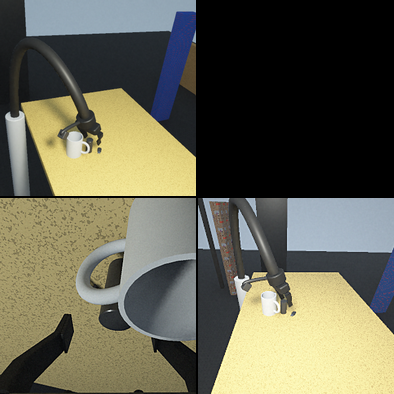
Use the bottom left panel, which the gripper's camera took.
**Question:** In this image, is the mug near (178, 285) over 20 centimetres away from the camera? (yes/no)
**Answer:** No.

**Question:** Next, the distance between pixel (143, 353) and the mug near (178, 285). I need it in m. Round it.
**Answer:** My estimate is 0.21 metres.

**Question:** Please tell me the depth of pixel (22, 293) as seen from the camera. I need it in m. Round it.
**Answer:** That's 0.26 metres.

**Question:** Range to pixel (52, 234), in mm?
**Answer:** That's 186 millimetres.

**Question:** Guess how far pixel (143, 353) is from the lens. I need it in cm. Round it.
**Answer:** 33 centimetres from the camera.

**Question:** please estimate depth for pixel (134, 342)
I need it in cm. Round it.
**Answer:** Roughly 30 centimetres.

